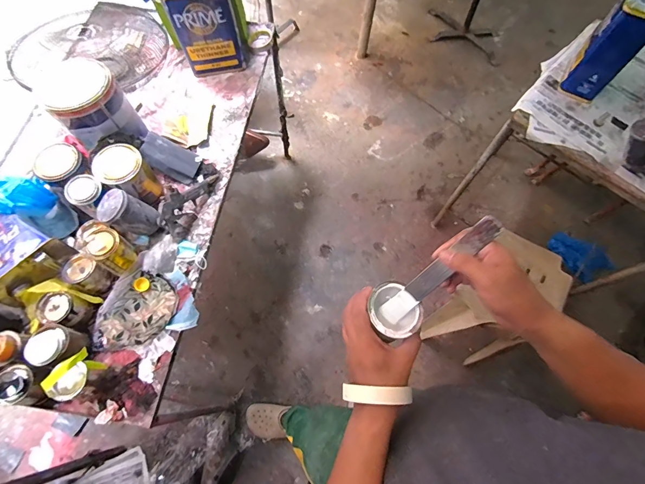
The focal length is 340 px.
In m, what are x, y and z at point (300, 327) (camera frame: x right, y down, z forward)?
(-0.095, 0.371, 1.464)

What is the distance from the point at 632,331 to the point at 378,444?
175.5 cm

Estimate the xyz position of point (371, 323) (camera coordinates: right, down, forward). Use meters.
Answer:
(0.061, 0.103, 0.424)

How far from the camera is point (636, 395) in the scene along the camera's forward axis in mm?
340

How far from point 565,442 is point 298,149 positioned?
1718mm

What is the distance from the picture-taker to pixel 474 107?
2.052 meters

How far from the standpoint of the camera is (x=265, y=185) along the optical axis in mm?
1741

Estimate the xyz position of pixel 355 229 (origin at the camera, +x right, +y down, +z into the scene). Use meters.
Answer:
(0.163, -0.061, 1.674)

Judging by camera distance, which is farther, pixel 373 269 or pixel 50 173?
pixel 373 269

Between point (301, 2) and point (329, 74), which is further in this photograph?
point (301, 2)

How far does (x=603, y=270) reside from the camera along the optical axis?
1.598 meters

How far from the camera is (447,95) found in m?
2.053

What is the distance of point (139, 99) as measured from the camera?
1.027 m

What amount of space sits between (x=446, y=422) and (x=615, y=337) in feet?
5.356

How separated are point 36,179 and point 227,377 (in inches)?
36.89

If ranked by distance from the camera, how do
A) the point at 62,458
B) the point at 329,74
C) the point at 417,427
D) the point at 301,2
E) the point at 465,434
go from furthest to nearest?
1. the point at 301,2
2. the point at 329,74
3. the point at 62,458
4. the point at 417,427
5. the point at 465,434

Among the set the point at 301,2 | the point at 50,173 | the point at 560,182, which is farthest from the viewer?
the point at 301,2

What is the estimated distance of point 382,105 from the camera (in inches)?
78.45

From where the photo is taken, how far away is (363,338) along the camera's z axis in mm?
421

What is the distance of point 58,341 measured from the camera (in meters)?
0.677

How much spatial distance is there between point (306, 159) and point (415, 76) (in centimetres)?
94.4

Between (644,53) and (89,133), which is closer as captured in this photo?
(89,133)

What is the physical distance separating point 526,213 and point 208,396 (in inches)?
70.33
